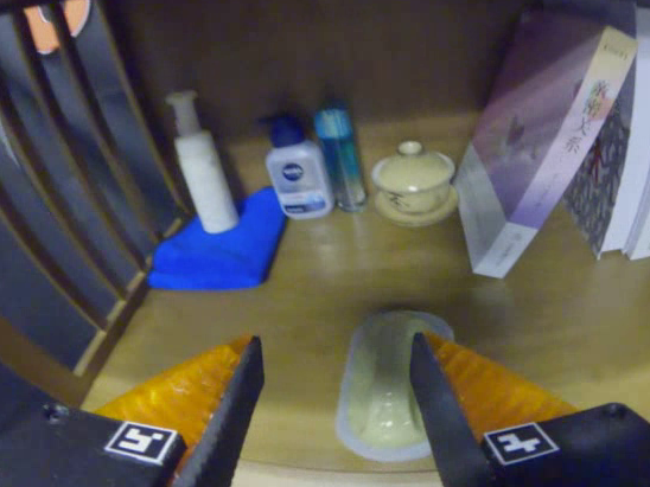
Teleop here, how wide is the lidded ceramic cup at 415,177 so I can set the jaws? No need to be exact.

roughly 8 centimetres

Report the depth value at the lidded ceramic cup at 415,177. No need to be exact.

roughly 37 centimetres

